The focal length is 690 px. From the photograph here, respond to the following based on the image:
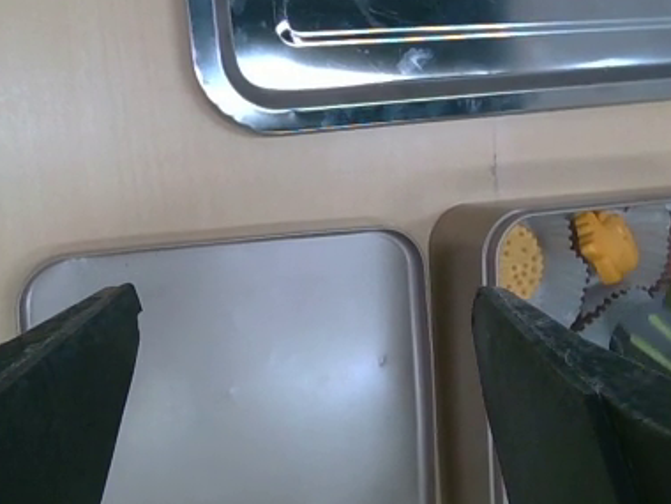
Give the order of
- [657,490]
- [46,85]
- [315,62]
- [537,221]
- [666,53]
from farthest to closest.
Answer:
[666,53] → [537,221] → [315,62] → [46,85] → [657,490]

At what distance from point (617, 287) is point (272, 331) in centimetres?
17.8

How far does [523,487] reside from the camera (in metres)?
0.114

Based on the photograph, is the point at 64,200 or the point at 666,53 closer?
the point at 64,200

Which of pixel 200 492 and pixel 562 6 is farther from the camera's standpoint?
pixel 562 6

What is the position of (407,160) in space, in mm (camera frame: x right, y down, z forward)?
(35, -46, 342)

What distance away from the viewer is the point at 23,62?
0.281 metres

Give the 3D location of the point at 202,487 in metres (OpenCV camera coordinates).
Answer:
(-0.062, 0.108, 0.323)

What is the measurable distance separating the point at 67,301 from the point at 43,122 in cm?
7.6

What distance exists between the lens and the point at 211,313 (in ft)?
1.037

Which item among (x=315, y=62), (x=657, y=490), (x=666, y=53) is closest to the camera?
(x=657, y=490)

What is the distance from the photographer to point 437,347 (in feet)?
1.157

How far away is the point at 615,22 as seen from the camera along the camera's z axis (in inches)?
14.69

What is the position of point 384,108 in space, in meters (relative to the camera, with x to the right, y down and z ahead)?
(0.023, -0.068, 0.326)

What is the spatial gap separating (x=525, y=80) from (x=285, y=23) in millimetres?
129

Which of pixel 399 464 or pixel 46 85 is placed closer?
pixel 46 85

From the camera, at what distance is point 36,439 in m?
0.098

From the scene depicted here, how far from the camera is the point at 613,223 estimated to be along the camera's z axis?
13.79 inches

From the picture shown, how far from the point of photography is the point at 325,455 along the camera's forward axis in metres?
0.342

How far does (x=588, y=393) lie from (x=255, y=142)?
9.78 inches

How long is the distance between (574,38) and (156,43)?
21.9 cm

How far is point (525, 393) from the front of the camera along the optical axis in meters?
0.112

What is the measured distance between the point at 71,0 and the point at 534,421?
26.2 centimetres
